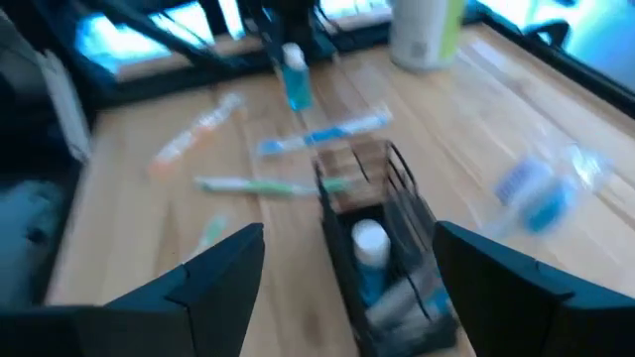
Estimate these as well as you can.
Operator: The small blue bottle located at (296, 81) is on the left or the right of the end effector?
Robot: left
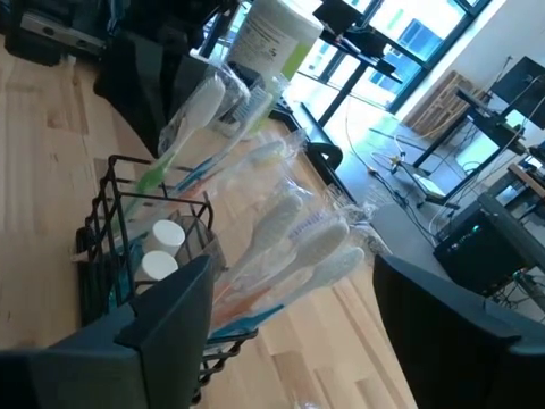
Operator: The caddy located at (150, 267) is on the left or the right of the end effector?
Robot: left
